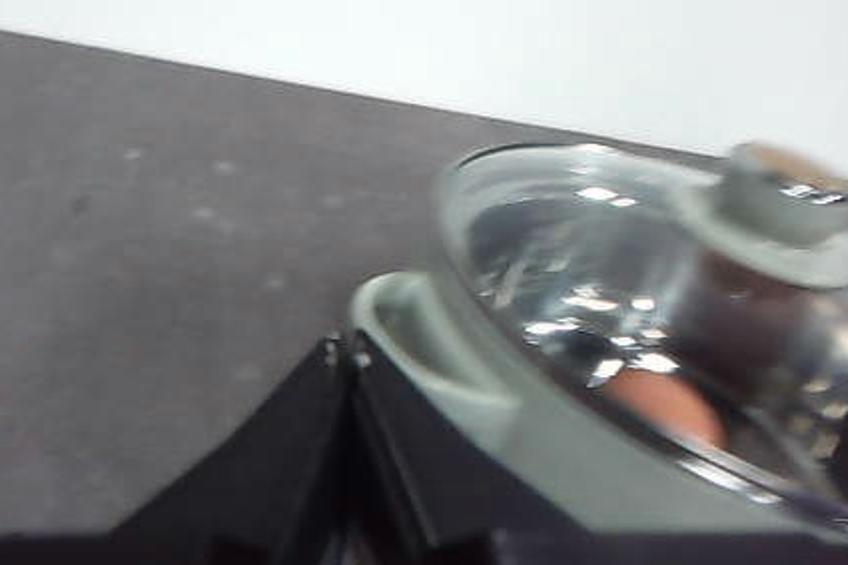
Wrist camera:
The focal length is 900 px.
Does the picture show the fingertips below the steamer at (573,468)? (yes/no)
No.
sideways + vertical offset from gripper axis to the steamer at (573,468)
It's 6.8 centimetres right and 10.6 centimetres down in the gripper's frame.
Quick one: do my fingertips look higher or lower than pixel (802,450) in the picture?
In the picture, the fingertips appear higher than pixel (802,450).
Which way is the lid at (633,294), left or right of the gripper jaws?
That's right.
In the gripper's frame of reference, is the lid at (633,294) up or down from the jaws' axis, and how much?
For the arm to point straight at the lid at (633,294), its up/down shift in the gripper's own frame is 14.0 centimetres down.
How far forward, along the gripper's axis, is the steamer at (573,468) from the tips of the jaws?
11.0 centimetres forward.
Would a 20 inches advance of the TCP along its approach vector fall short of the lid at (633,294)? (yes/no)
No.
